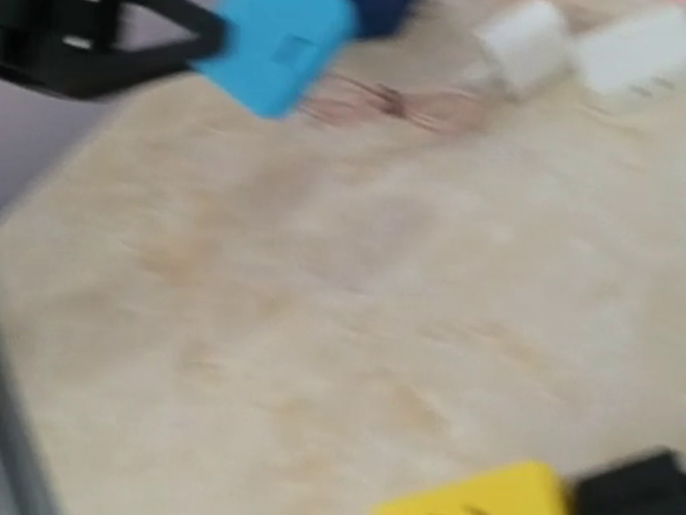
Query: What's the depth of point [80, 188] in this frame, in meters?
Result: The depth is 0.657 meters.
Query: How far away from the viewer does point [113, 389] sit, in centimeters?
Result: Looks like 49.5 centimeters.
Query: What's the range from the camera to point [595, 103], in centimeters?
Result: About 43.4 centimeters.
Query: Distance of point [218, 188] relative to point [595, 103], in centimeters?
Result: They're about 25.5 centimeters apart.
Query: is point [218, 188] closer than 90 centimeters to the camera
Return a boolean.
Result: True
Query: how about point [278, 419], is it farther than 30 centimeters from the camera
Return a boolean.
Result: True
